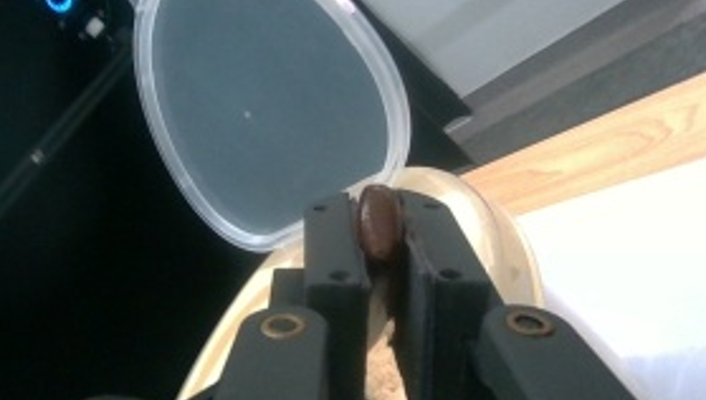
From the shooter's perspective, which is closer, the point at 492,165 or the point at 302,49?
the point at 302,49

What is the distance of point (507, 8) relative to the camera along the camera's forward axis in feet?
5.89

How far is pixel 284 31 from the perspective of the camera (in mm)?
201

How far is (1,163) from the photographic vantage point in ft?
3.65

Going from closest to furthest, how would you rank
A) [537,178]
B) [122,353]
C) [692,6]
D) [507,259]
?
1. [507,259]
2. [537,178]
3. [122,353]
4. [692,6]

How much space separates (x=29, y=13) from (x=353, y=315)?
1.46 meters

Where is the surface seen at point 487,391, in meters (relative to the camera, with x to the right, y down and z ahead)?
(0.018, 0.025, 0.073)

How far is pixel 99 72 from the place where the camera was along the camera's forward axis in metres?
1.31

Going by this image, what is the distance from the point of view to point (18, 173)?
1.12m

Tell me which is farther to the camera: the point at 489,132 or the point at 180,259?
the point at 489,132

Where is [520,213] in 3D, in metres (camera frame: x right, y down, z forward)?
(0.131, 0.011, 0.441)

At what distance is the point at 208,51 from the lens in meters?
0.24

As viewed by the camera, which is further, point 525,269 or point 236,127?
point 236,127

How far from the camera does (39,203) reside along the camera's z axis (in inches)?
44.62

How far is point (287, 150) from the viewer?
0.781ft

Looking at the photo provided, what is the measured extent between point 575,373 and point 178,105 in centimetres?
24.9

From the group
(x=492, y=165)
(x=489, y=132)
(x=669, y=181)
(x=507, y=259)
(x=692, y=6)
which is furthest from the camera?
(x=489, y=132)

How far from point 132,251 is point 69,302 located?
17.5 centimetres

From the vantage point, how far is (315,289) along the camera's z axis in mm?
78

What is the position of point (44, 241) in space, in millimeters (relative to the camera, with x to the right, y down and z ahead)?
(-650, 88, 1118)

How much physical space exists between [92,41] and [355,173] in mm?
1331

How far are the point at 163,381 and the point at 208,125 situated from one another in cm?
109.9

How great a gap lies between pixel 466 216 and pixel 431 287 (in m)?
0.11
